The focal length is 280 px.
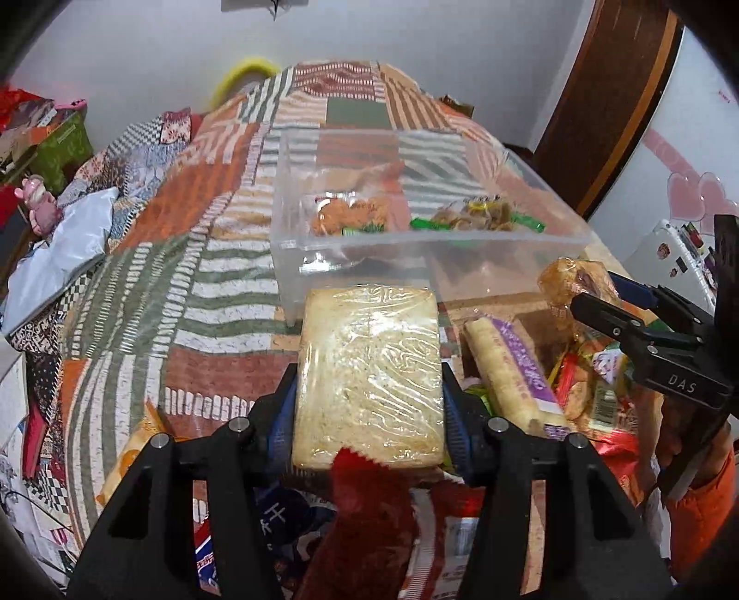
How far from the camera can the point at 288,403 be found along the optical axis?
91 mm

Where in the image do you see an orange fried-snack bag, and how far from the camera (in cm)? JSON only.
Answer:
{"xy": [351, 217], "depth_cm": 22.4}

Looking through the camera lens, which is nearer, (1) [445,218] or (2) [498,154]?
(1) [445,218]

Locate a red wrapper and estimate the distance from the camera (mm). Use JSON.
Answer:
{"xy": [370, 508], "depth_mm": 70}

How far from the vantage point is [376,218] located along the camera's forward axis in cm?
22.6

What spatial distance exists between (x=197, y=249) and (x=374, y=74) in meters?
0.559

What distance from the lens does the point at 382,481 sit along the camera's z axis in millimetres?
78

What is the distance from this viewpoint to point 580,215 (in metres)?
1.106

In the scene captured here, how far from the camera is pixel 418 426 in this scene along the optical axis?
0.088m

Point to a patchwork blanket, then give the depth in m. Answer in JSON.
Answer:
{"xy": [185, 286], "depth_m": 0.194}

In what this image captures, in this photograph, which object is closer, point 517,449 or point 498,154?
point 517,449

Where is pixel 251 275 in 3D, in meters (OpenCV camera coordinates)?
(-0.095, -0.018, 0.212)

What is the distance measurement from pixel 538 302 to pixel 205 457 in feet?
0.879

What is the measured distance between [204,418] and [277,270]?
0.339 ft

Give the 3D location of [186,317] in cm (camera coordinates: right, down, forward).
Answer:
(-13.8, 1.5, 18.1)

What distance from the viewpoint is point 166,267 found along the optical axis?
0.197 m

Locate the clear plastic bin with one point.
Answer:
(416,259)

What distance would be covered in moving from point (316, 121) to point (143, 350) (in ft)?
1.312

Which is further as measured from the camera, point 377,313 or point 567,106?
point 567,106

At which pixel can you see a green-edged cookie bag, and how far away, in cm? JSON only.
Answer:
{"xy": [476, 217], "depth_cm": 21.7}

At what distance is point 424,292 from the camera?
116mm

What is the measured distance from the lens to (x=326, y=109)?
15.93 inches
